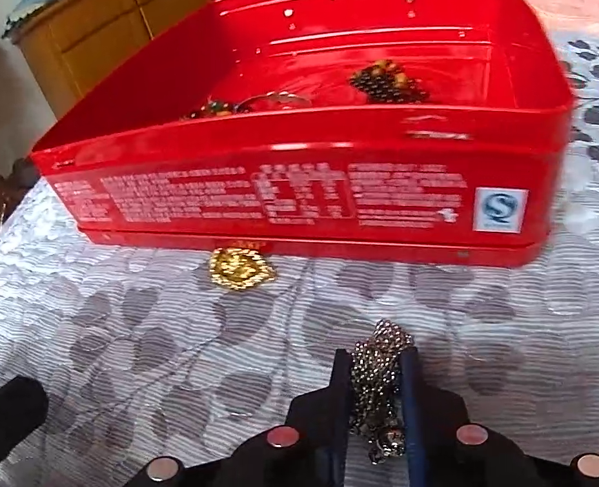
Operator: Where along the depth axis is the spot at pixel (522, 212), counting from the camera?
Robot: Depth: 11.2 centimeters.
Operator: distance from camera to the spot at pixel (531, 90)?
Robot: 14.9 centimeters.
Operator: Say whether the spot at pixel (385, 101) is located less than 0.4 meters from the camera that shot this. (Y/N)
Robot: Y
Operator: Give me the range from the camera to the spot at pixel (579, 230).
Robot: That's 13.2 centimeters.
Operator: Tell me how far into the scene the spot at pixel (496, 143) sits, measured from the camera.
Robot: I'd say 9.7 centimeters.
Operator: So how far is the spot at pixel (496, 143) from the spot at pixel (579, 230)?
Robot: 7.2 centimeters or so.
